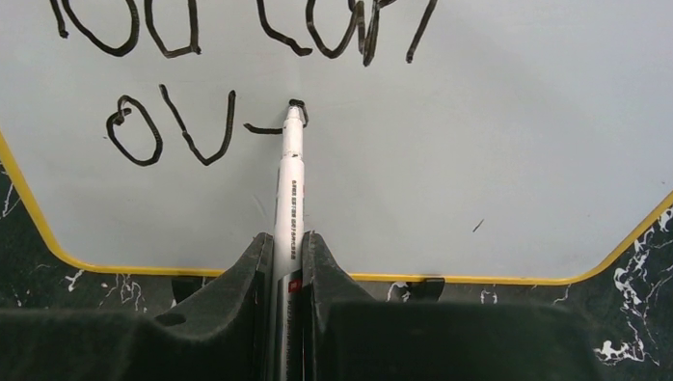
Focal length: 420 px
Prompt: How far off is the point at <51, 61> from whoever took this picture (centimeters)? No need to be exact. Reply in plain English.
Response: The point at <51, 61> appears at a camera distance of 15 centimeters.

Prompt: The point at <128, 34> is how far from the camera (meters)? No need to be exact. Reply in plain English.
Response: The point at <128, 34> appears at a camera distance of 0.15 meters.

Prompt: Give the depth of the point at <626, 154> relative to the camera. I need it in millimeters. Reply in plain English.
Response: From the lens, the point at <626, 154> is about 217 millimeters away.

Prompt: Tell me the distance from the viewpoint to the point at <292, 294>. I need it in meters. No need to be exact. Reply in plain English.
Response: Looking through the camera, the point at <292, 294> is about 0.12 meters away.

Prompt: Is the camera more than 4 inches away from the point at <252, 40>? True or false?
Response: true

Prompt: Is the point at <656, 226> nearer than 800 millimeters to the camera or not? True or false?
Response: true

